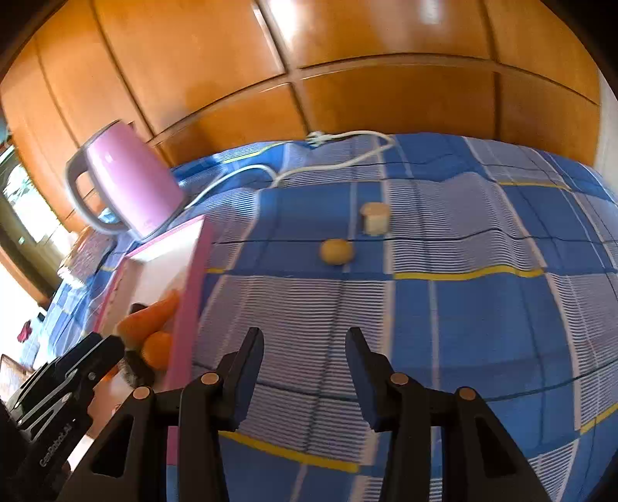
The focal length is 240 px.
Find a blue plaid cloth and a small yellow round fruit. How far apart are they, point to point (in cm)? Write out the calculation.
Blue plaid cloth: pixel (483, 317), depth ≈ 14.6 cm
Small yellow round fruit: pixel (337, 251), depth ≈ 21.6 cm
Gap in the image plane ≈ 12.3 cm
Depth gap = 21.6 − 14.6 = 7.0 cm
Distance = √(gap in the image plane² + depth gap²) = √(12.3² + 7.0²) = 14.2 cm
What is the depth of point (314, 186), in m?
0.305
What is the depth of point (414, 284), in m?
0.188
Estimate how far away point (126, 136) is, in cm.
28.2
